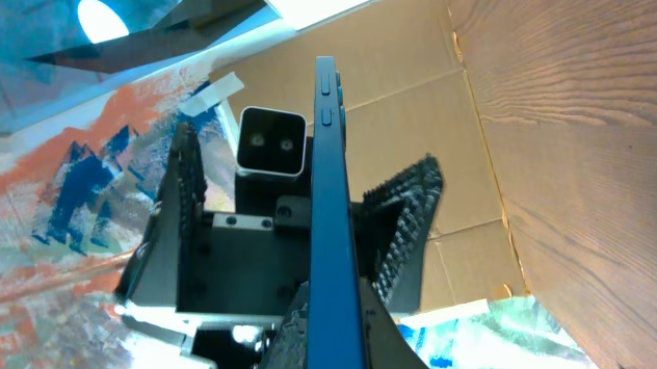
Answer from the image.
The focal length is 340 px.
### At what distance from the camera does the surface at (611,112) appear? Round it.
Approx. 35 centimetres.

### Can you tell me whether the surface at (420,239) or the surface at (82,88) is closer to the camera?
The surface at (420,239).

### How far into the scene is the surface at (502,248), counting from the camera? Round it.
Approx. 85 centimetres.

